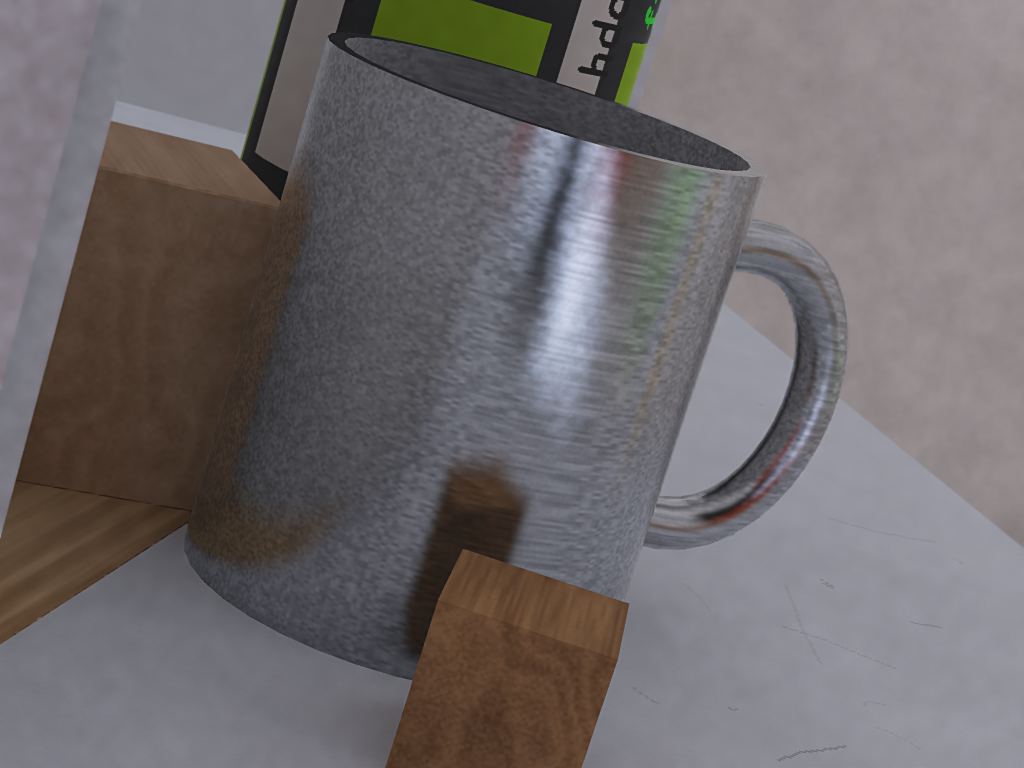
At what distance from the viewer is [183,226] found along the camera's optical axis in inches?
15.68

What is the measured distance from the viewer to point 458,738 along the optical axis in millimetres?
331

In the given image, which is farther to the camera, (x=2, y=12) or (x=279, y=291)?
(x=279, y=291)

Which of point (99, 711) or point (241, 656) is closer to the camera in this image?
point (99, 711)

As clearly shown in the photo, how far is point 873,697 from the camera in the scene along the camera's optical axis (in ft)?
1.43

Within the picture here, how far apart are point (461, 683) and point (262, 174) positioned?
0.17 metres

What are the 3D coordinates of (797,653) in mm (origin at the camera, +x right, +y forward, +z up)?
(56, 446, -53)

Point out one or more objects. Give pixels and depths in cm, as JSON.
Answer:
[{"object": "mug", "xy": [487, 349], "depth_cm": 35.7}]

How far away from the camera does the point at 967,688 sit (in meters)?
0.46

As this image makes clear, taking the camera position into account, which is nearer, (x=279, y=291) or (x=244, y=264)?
(x=279, y=291)

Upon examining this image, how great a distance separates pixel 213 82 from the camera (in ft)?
3.06

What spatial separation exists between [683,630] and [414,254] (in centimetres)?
11.7

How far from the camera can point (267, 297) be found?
0.38 m

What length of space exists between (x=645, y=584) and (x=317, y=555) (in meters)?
0.11

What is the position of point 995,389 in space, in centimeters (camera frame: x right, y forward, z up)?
(72.0, 337.1, -0.8)

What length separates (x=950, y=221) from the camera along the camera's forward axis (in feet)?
10.94

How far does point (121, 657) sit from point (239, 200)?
9.4cm

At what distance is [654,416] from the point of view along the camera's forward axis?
14.77 inches
